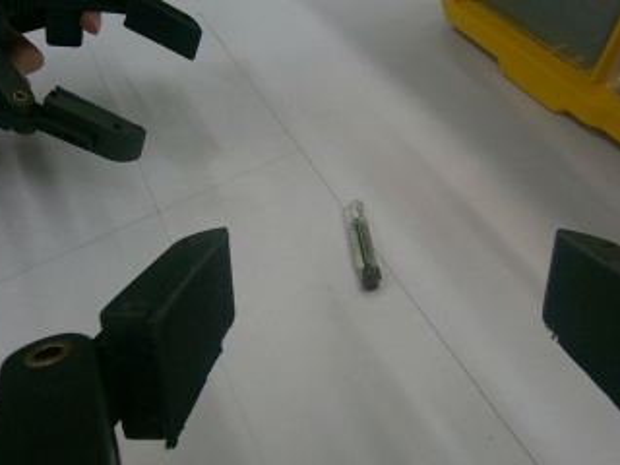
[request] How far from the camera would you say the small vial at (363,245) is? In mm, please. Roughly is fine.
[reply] By my estimate, the small vial at (363,245) is 218 mm from the camera.
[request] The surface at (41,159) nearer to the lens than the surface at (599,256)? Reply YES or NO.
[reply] NO
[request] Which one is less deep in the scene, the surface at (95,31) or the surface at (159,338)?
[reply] Between the surface at (95,31) and the surface at (159,338), the lens is nearest to the surface at (159,338).
